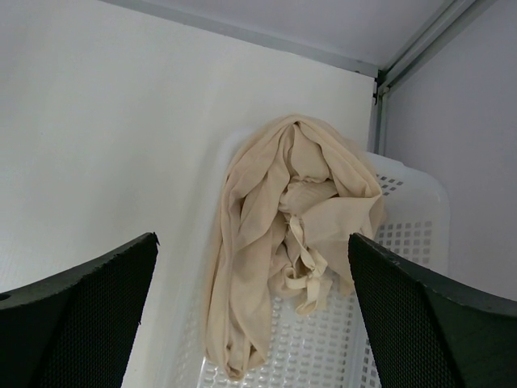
- What's the remaining forward stroke to the white basket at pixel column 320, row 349 in cm?
- about 2.6cm
- can u tell if the white basket is left or right of gripper
- right
